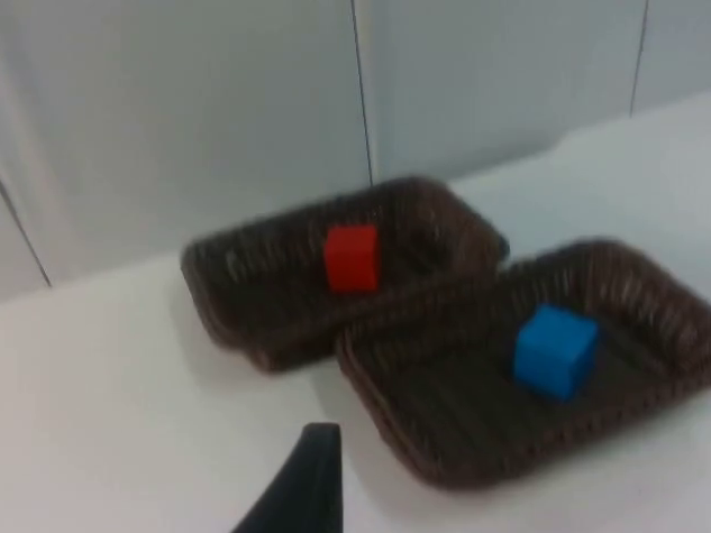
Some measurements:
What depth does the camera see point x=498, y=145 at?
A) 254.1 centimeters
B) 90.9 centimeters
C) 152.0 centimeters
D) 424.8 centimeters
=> B
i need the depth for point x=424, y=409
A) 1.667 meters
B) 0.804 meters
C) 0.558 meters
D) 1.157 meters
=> C
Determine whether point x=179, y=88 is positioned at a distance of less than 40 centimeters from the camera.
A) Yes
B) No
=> B
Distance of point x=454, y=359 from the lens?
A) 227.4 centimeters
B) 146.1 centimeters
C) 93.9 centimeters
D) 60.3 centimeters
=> D
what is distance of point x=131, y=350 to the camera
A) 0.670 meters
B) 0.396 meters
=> A
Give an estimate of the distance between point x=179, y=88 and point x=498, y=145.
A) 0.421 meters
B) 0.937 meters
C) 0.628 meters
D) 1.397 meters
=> A
